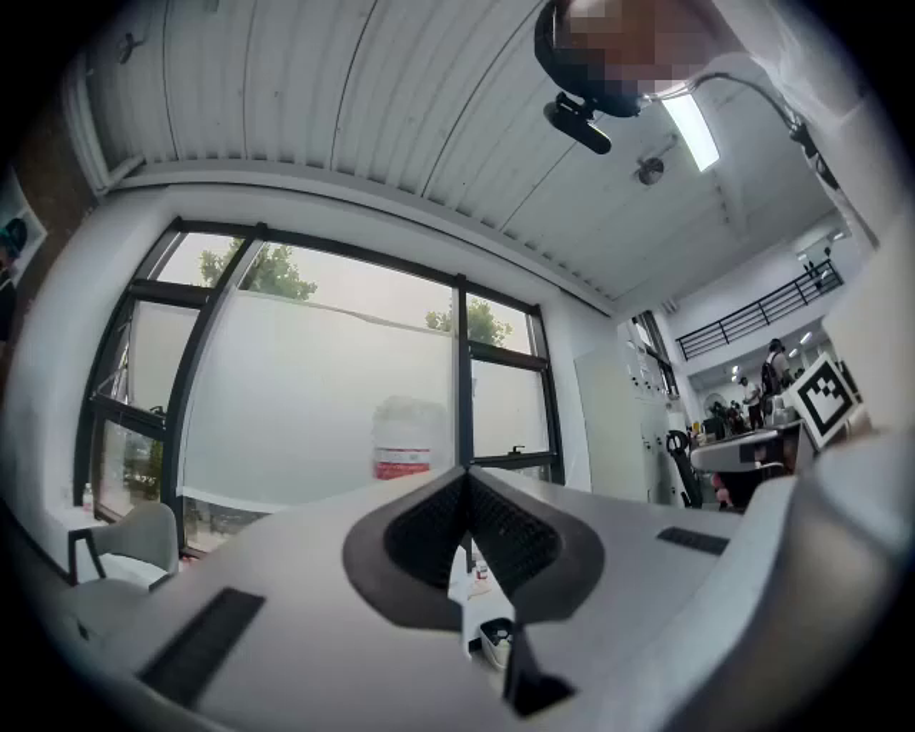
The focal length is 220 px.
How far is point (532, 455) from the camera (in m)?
1.556
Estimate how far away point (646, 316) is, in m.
5.146
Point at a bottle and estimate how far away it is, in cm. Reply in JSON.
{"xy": [405, 436], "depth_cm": 62.7}
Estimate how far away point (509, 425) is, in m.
1.568
